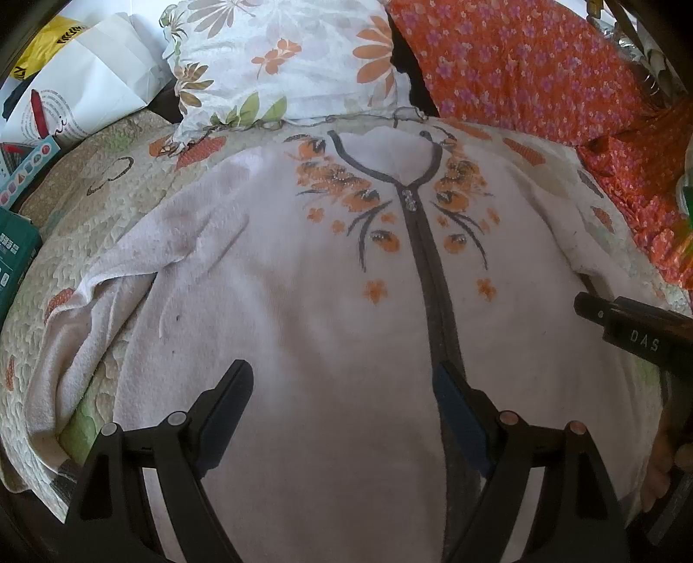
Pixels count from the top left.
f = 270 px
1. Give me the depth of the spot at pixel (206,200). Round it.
The depth at the spot at pixel (206,200) is 24 centimeters.
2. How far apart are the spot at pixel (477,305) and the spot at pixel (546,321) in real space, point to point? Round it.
The spot at pixel (477,305) and the spot at pixel (546,321) are 6 centimeters apart.
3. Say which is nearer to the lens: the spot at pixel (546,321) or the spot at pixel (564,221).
Looking at the spot at pixel (546,321) and the spot at pixel (564,221), the camera sits closer to the spot at pixel (546,321).
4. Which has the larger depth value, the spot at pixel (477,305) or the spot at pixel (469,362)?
Given the spot at pixel (477,305) and the spot at pixel (469,362), the farther one from the lens is the spot at pixel (477,305).
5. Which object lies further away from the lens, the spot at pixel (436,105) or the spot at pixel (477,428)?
Depth comparison of the spot at pixel (436,105) and the spot at pixel (477,428): the farther is the spot at pixel (436,105).
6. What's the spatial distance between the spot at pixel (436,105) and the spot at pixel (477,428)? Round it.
Measured in 3D, the distance from the spot at pixel (436,105) to the spot at pixel (477,428) is 58 centimeters.
